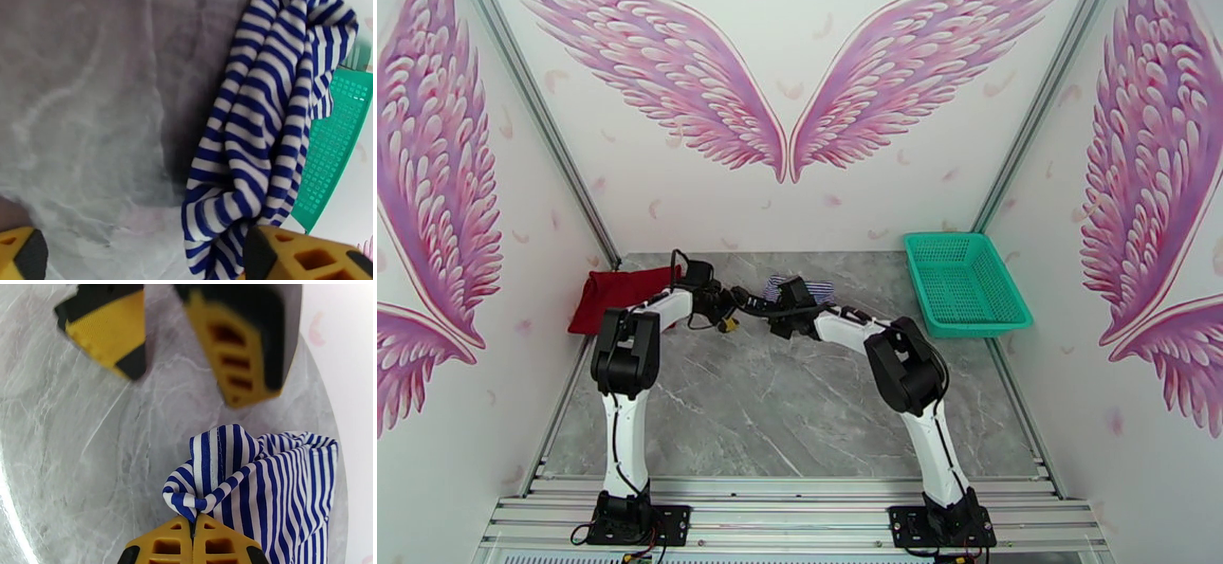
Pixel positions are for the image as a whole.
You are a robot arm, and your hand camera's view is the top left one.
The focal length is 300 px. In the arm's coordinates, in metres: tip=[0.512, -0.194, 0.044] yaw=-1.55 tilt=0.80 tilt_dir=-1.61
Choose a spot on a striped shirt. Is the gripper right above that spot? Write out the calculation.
Striped shirt: at (268, 107)
Where the gripper would land: (92, 192)
Offset right in the picture ≈ 0.072 m
Offset up in the picture ≈ 0.020 m
Picture right, in the arm's axes = (cos(yaw), sin(yaw)) = (cos(-1.55), sin(-1.55)) = (0.021, -1.000)
Picture up, in the arm's axes = (-sin(yaw), cos(yaw)) = (1.000, 0.021)
Move = offset right × picture right + offset up × picture up = 0.072 × (0.021, -1.000) + 0.020 × (1.000, 0.021) = (0.022, -0.072) m
Target = tip + move = (0.512, -0.194) + (0.022, -0.072) = (0.534, -0.266) m
Distance to move = √(0.022² + (-0.072)²) = 0.075 m
Lined up (within 0.02 m)? 0.075 ≥ 0.02, so no
